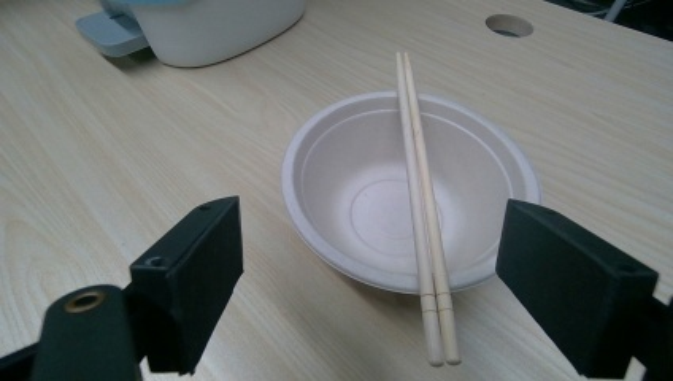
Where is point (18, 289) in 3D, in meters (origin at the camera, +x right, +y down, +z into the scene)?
(-0.171, 0.054, 0.185)

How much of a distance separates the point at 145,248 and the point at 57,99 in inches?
7.24

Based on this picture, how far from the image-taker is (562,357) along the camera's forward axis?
16.5 centimetres

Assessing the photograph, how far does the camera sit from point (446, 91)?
0.29 m

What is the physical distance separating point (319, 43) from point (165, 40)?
0.14 m

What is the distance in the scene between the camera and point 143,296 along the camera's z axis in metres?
0.06

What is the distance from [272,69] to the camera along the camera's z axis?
0.31m

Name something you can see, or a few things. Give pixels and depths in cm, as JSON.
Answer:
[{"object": "bowl", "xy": [357, 197], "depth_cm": 22.3}]

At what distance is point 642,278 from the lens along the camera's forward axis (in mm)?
62

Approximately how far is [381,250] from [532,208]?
0.12 meters

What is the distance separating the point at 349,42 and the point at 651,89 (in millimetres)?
270

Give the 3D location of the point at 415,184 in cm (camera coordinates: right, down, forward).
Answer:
(3.8, -0.3, 16.8)

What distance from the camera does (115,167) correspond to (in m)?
0.24

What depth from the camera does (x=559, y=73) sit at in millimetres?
311

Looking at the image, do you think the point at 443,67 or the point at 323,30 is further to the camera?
the point at 323,30

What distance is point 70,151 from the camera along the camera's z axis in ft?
0.81

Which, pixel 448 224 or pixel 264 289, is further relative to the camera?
pixel 448 224

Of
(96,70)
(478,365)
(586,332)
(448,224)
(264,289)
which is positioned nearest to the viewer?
(586,332)
